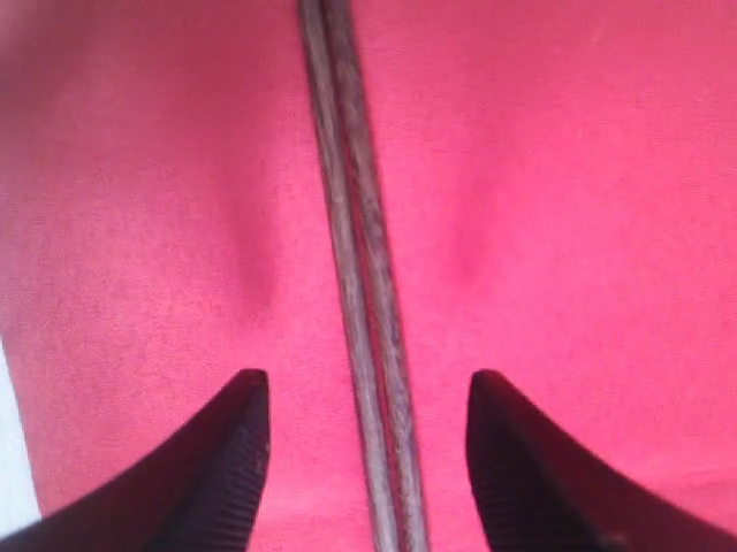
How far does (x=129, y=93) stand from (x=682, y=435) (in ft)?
0.562

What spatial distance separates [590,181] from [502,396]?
0.222ft

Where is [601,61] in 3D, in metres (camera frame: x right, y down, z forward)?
(0.056, -0.046, 0.137)

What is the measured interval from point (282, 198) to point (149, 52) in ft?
0.147

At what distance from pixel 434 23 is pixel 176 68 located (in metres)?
0.061

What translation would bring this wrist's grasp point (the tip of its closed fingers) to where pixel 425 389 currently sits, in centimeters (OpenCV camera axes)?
(1.6, 0.5, 3.4)

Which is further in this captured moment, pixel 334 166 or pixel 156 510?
pixel 334 166

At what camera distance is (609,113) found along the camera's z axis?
14.0cm

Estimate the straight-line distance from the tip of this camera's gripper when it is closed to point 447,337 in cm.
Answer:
3.9

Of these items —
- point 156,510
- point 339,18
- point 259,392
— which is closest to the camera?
point 156,510

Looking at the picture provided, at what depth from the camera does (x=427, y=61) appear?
0.442 ft

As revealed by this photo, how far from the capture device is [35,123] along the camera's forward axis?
135mm

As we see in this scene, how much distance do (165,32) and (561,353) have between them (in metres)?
0.128

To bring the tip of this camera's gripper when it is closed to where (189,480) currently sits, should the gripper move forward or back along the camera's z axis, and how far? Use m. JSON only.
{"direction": "back", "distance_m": 0.044}

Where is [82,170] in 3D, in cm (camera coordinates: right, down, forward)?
(-6.8, -2.0, 13.8)

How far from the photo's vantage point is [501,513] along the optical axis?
97 millimetres

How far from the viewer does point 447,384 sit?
0.154 meters

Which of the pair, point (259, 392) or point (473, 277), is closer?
point (259, 392)

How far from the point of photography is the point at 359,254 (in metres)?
0.145

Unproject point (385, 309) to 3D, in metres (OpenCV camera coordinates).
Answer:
(0.005, 0.014, 0.148)

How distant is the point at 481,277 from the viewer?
148mm

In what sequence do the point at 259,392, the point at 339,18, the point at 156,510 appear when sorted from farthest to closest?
the point at 339,18 > the point at 259,392 > the point at 156,510

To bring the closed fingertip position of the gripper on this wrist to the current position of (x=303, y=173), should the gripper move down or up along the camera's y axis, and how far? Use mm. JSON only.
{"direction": "up", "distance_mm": 52}

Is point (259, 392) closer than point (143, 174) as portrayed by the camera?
Yes

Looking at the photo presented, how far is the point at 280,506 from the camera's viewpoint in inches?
6.29

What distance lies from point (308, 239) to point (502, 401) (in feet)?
0.214

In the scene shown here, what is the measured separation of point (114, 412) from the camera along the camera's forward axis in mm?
152
